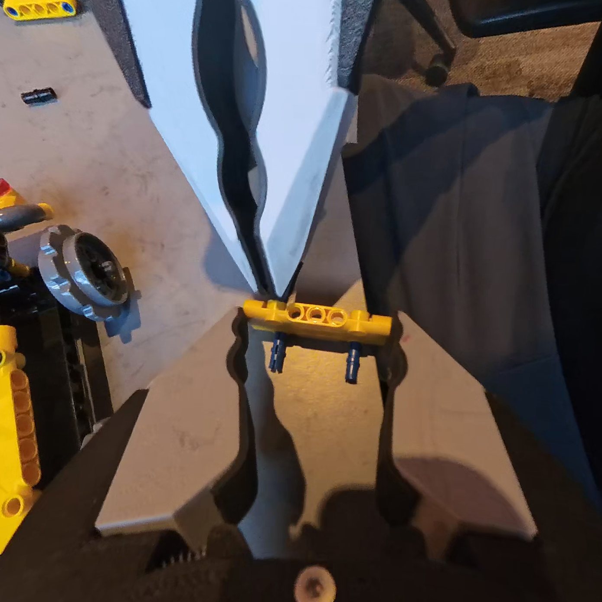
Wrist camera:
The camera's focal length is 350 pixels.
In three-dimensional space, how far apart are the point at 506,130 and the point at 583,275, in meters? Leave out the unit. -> 0.138
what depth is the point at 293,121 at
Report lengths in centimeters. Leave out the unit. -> 10.0
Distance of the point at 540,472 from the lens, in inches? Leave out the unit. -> 2.5
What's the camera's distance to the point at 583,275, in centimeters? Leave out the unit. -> 19.4
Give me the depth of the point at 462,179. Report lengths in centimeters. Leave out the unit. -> 26.5
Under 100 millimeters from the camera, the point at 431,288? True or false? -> False.
